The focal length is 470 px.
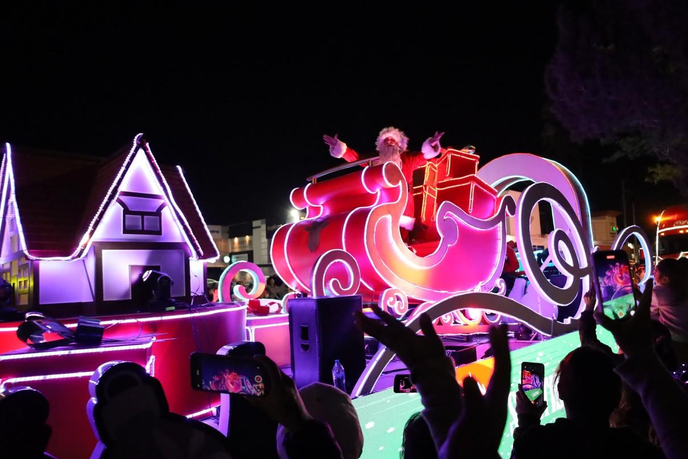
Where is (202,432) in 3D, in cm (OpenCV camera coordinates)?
(-47, 68, 156)

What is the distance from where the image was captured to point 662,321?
450cm

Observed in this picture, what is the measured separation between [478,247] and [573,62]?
10.4 metres

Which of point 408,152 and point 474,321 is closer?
point 474,321

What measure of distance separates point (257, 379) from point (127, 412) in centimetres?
58

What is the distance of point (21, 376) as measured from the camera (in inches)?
184

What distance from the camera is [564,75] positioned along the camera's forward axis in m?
14.2

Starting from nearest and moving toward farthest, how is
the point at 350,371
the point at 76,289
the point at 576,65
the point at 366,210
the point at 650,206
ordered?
the point at 350,371 → the point at 366,210 → the point at 76,289 → the point at 576,65 → the point at 650,206

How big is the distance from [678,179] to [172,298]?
14.7 m

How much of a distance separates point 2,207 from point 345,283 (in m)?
6.46

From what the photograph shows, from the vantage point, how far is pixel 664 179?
1685cm

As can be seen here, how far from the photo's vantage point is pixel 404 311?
16.6ft

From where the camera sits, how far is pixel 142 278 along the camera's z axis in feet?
24.9

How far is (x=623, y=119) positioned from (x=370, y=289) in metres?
11.6

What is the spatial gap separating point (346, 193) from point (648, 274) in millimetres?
5393

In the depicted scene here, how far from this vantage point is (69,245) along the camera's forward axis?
7.17 metres

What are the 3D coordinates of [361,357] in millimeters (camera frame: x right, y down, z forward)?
(173, 1228, 4474)

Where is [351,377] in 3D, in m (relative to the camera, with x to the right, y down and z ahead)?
(0.07, 1.37, 4.32)

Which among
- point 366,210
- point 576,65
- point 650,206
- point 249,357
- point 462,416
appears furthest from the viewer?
point 650,206

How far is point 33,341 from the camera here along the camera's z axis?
489 cm

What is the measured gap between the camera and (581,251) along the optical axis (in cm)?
697

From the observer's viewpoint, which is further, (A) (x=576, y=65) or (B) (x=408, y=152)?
(A) (x=576, y=65)
